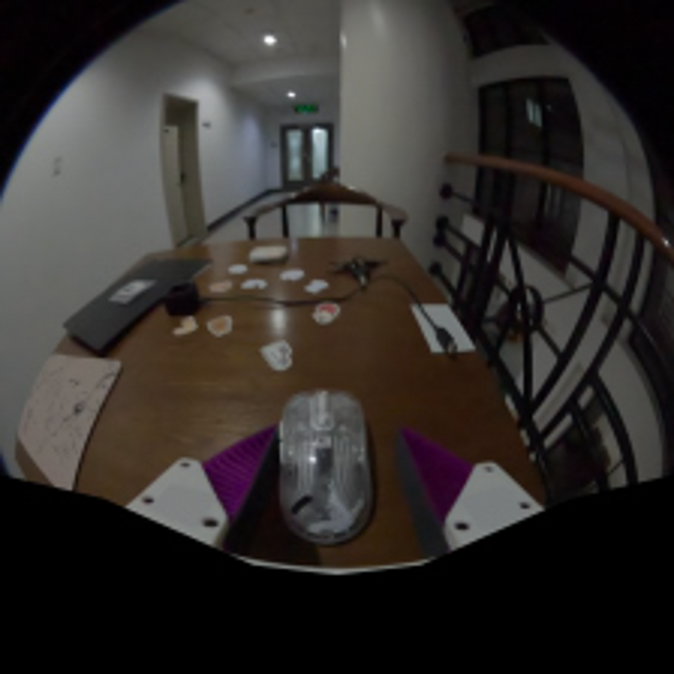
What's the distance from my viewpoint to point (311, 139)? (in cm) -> approximately 525.5 cm
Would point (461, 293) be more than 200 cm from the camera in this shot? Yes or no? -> no
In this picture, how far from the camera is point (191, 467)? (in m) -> approximately 0.096 m
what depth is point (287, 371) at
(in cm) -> approximately 26.0 cm
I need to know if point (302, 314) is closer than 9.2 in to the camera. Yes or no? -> no
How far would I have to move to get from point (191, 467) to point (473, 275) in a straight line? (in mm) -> approximately 1162 mm
